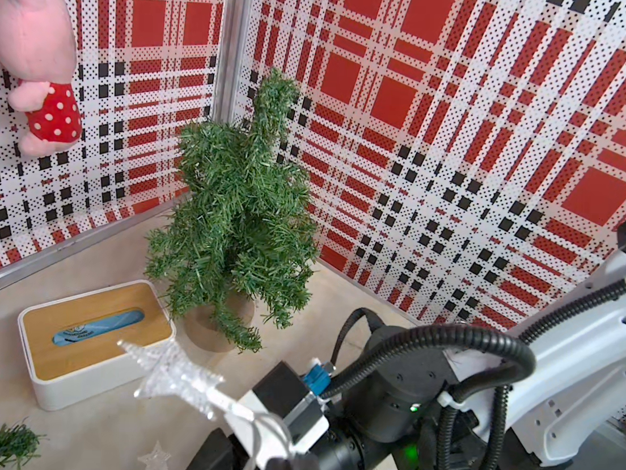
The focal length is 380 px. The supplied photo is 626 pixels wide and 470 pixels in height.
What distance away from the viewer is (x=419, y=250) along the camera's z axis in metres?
0.821

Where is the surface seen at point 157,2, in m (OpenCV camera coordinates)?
(-0.265, -0.365, 0.655)

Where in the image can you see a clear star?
[176, 378]

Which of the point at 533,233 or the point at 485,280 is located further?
the point at 485,280

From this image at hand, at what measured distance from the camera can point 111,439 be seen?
455mm

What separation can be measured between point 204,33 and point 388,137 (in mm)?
414

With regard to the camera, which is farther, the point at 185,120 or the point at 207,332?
the point at 185,120

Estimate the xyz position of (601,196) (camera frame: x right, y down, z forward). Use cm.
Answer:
(45.3, -5.4, 64.4)

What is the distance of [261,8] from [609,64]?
1.954 feet

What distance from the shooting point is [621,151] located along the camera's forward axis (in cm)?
61.3

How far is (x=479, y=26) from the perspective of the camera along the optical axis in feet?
2.094

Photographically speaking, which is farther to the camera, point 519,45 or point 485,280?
point 485,280

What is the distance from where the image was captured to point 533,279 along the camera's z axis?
737mm

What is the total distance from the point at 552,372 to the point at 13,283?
0.739 meters

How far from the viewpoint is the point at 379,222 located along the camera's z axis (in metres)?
0.842

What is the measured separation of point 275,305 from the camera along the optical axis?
49.7 cm

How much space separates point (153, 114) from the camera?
76.4 cm

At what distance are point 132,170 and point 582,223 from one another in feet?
2.752
